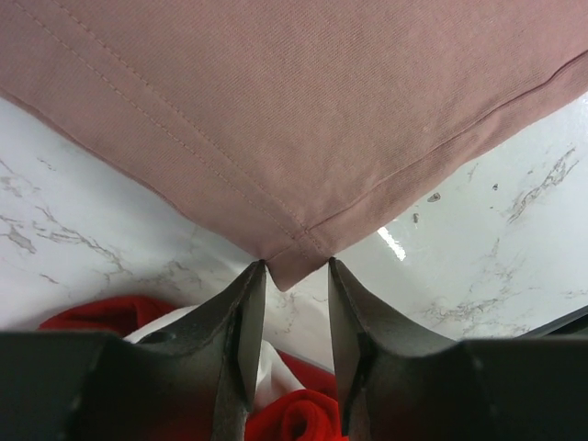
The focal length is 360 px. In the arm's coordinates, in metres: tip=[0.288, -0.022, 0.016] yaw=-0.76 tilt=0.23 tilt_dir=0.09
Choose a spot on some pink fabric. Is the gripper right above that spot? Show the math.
Pink fabric: pixel (290, 123)
Spot straight below the gripper: (294, 262)
Offset right in the picture ≈ 0.000 m
Offset up in the picture ≈ 0.061 m
Picture right, in the arm's axes = (cos(yaw), sin(yaw)) = (cos(-0.76), sin(-0.76)) = (0.725, -0.689)
Picture up, in the arm's axes = (-sin(yaw), cos(yaw)) = (0.689, 0.725)
Move = offset right × picture right + offset up × picture up = 0.000 × (0.725, -0.689) + 0.061 × (0.689, 0.725) = (0.042, 0.044) m
Target = tip + move = (0.288, -0.022) + (0.042, 0.044) = (0.330, 0.022) m
Length of the move = √(0.042² + 0.044²) = 0.061 m
Lined up (within 0.02 m)? 0.061 ≥ 0.02, so no
